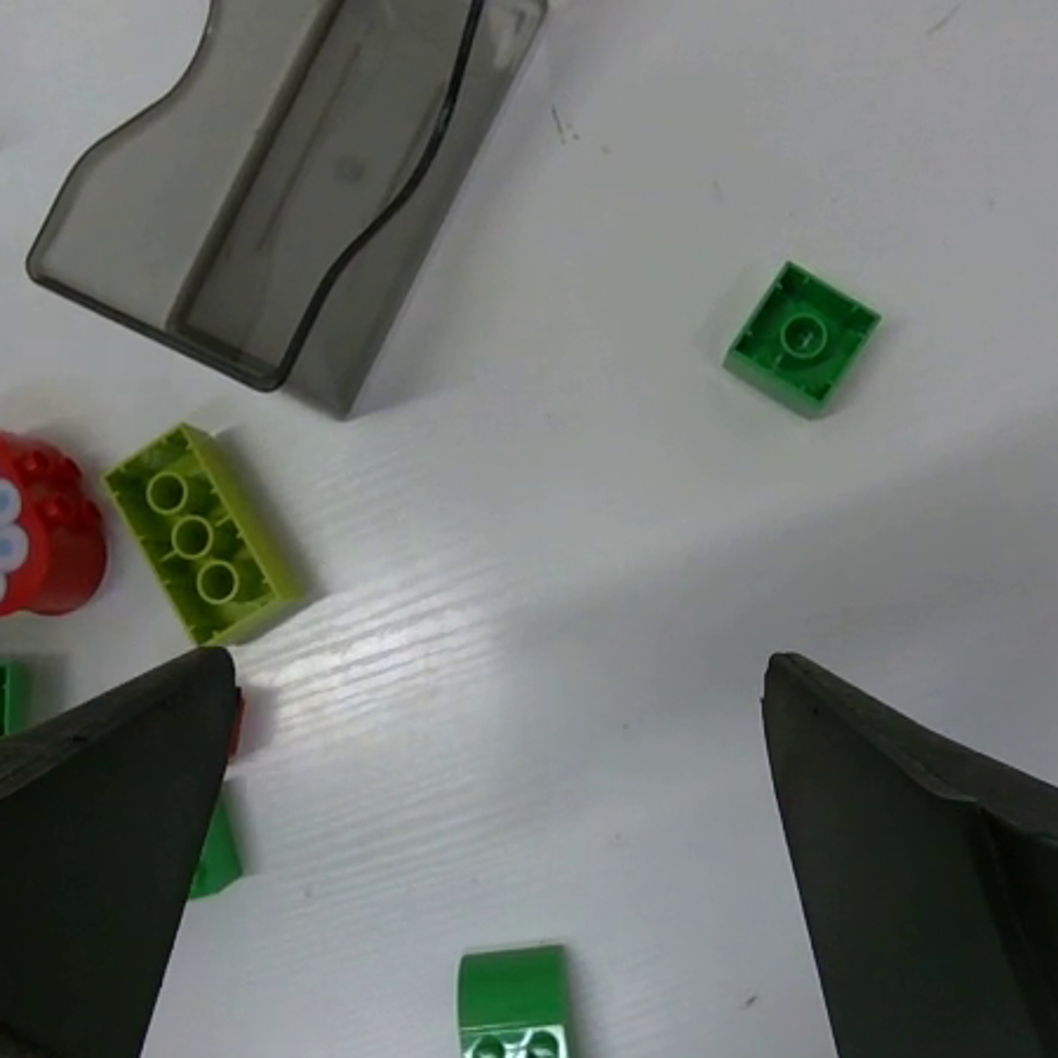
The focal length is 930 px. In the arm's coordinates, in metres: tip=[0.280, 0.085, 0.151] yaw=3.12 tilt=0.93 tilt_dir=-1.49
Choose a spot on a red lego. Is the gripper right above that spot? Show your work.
Red lego: at (5, 523)
Going straight down, the gripper lands at: (577, 644)
Gap right in the image ≈ -0.169 m
Gap up in the image ≈ 0.037 m
Image right, in the arm's axes = (cos(yaw), sin(yaw)) = (cos(3.12), sin(3.12)) = (-1.000, 0.022)
Image up, in the arm's axes = (-sin(yaw), cos(yaw)) = (-0.022, -1.000)
Move = gap right × image right + gap up × image up = -0.169 × (-1.000, 0.022) + 0.037 × (-0.022, -1.000) = (0.168, -0.041) m
Goal = tip + move = (0.280, 0.085) + (0.168, -0.041) = (0.448, 0.044) m
Length of the move = √(0.168² + (-0.041)²) = 0.173 m
Lined up (within 0.02 m)? 0.173 ≥ 0.02, so no
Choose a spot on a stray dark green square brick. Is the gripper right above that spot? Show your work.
Stray dark green square brick: at (805, 335)
Going straight down, the gripper lands at: (577, 644)
Gap right in the image ≈ 0.069 m
Gap up in the image ≈ 0.093 m
Image right, in the arm's axes = (cos(yaw), sin(yaw)) = (cos(3.12), sin(3.12)) = (-1.000, 0.022)
Image up, in the arm's axes = (-sin(yaw), cos(yaw)) = (-0.022, -1.000)
Move = gap right × image right + gap up × image up = 0.069 × (-1.000, 0.022) + 0.093 × (-0.022, -1.000) = (-0.071, -0.091) m
Goal = tip + move = (0.280, 0.085) + (-0.071, -0.091) = (0.209, -0.006) m
Length of the move = √((-0.071)² + (-0.091)²) = 0.115 m
Lined up (within 0.02 m)? 0.115 ≥ 0.02, so no
